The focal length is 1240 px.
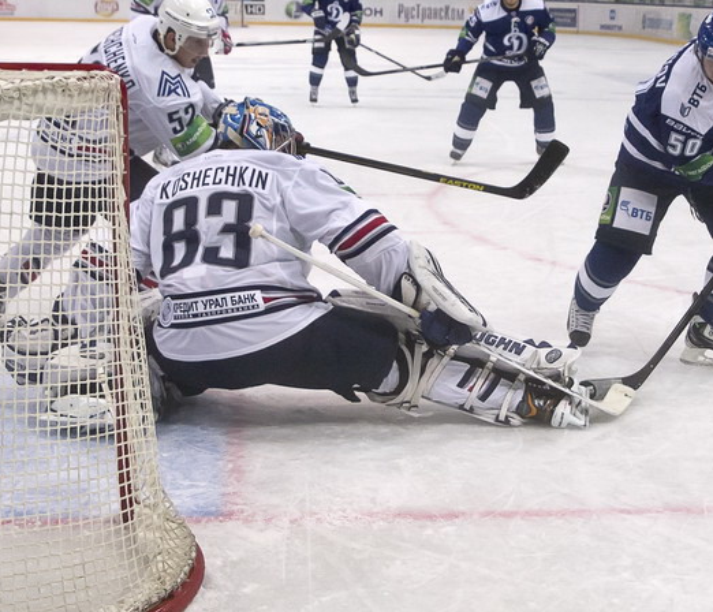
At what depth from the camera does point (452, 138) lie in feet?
26.4

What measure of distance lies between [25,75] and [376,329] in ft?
3.68

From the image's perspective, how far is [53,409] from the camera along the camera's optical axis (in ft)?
9.38

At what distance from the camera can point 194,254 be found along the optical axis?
2.85m

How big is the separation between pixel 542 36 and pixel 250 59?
724cm

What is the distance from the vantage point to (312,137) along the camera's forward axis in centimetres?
835

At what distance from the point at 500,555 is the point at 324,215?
2.90 feet

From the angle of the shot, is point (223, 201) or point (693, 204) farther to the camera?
point (693, 204)

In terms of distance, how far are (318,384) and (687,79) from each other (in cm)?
134

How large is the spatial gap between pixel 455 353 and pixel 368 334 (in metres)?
0.23

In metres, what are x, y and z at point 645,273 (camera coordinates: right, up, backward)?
(1.12, 0.12, -4.81)

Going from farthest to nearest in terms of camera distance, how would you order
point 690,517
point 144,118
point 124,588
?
1. point 144,118
2. point 690,517
3. point 124,588

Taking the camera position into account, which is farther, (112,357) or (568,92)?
(568,92)

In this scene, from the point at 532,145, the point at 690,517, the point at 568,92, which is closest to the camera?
the point at 690,517

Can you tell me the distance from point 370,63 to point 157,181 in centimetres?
1167

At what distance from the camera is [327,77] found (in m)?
12.9

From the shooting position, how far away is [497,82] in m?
7.89

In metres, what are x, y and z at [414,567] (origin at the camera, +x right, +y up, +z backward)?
(0.11, -0.49, -2.33)

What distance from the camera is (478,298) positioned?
4.42 meters

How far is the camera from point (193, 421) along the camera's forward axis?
3146mm

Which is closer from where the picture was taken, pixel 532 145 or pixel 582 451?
pixel 582 451

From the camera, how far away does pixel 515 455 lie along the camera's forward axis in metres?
2.91

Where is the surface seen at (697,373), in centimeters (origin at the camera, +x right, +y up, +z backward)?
(99, -20, -361)
